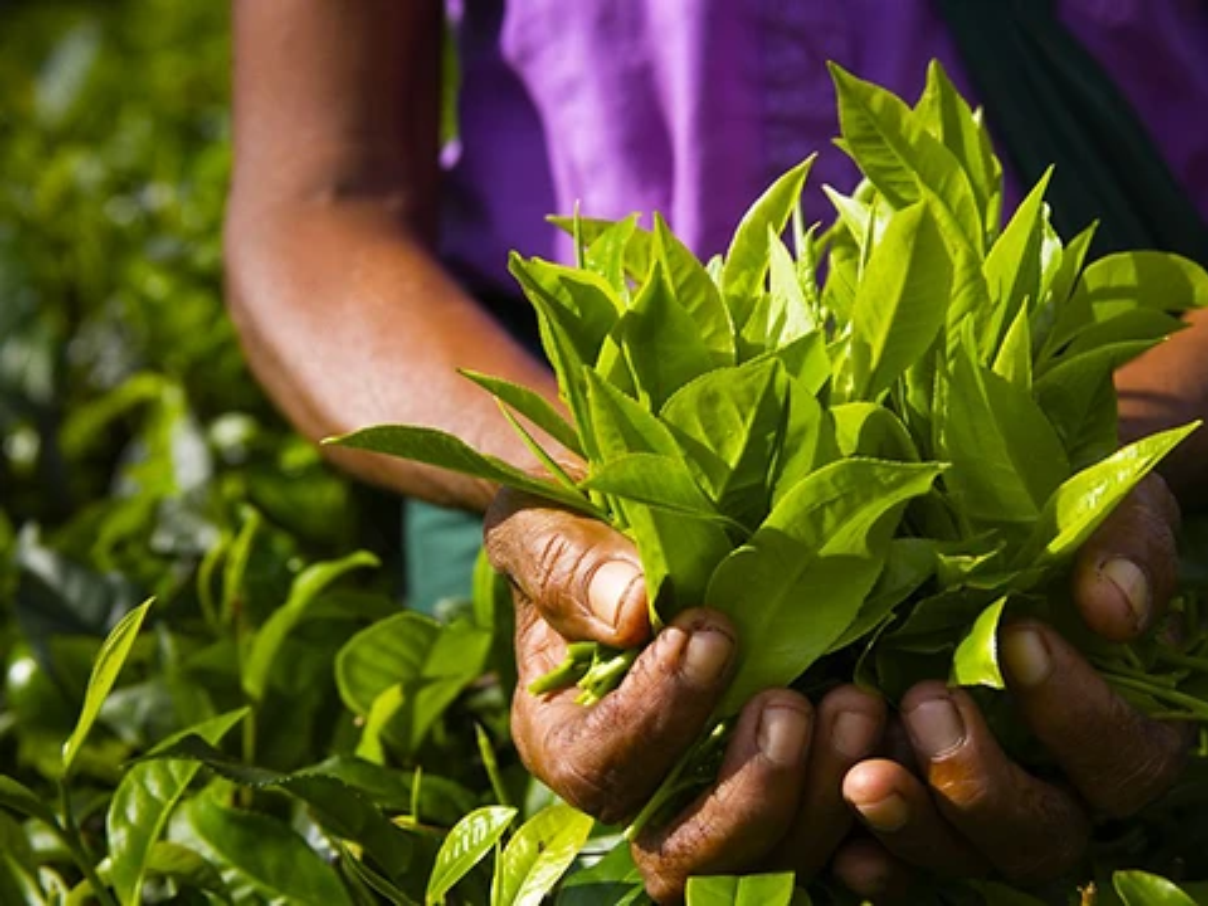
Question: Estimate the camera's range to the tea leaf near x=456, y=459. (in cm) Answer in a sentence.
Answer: Its depth is about 52.4 centimeters.

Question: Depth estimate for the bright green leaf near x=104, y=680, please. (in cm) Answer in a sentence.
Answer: I'd estimate 56.5 centimeters.

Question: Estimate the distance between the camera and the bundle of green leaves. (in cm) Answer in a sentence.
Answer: The camera is 52.7 centimeters from the bundle of green leaves.

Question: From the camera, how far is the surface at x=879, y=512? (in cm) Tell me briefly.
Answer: Roughly 50.6 centimeters from the viewpoint.

